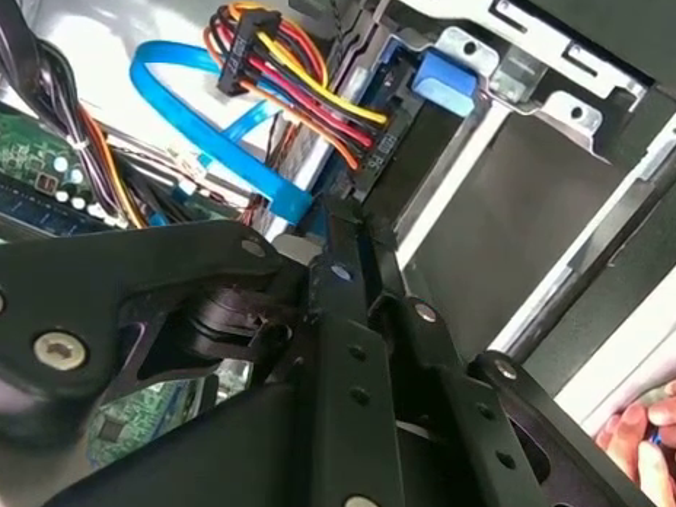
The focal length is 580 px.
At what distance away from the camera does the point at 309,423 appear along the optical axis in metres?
0.074

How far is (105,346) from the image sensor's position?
0.071 metres

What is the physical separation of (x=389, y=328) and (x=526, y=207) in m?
0.139

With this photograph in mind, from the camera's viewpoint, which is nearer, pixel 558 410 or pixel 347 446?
pixel 347 446

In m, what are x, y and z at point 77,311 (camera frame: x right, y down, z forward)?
(-0.034, 0.008, 0.074)

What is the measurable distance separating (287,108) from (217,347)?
84 millimetres

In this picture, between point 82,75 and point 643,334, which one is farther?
point 643,334

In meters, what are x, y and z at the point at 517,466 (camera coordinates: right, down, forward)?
(0.026, 0.031, 0.083)

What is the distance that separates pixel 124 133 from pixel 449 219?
187 millimetres

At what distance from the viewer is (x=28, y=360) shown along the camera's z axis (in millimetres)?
64

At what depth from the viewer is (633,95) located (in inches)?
6.10

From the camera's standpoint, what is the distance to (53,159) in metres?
0.307

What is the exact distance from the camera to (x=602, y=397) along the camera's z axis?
1.398 ft

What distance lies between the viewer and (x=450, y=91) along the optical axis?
158mm

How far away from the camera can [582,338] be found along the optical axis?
0.180 meters

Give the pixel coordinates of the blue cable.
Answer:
[220, 147]

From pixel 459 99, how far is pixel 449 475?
106 mm

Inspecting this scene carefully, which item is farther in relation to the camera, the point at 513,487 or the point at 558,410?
the point at 558,410
